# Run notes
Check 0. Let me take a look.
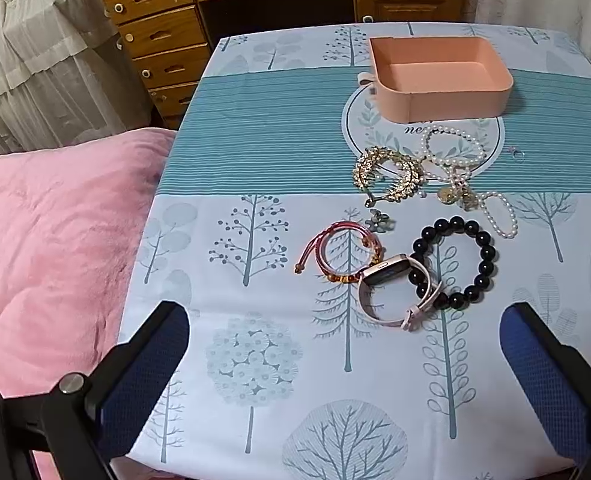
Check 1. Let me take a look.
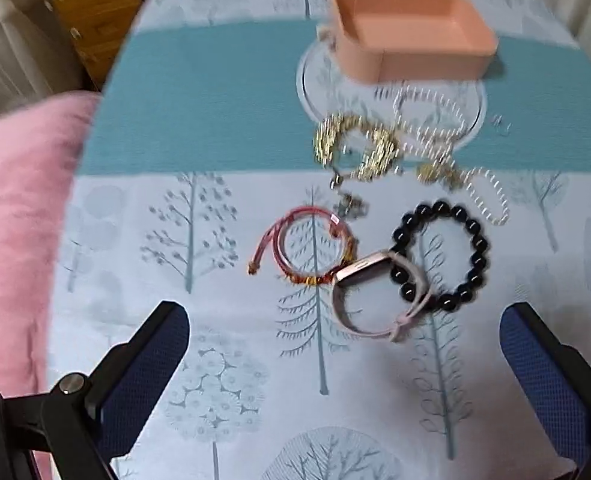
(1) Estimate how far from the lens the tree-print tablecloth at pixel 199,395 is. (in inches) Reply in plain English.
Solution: Estimated at 9.8 inches.
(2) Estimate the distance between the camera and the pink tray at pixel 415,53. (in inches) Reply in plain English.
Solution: Estimated at 12.2 inches.
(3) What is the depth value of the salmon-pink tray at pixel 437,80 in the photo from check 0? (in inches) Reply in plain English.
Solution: Roughly 17.6 inches.
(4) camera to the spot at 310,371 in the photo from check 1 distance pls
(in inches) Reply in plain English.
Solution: Around 10.0 inches.
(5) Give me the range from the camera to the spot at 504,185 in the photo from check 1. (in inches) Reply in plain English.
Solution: Roughly 11.8 inches from the viewpoint.
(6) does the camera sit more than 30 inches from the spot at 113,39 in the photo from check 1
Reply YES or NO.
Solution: YES
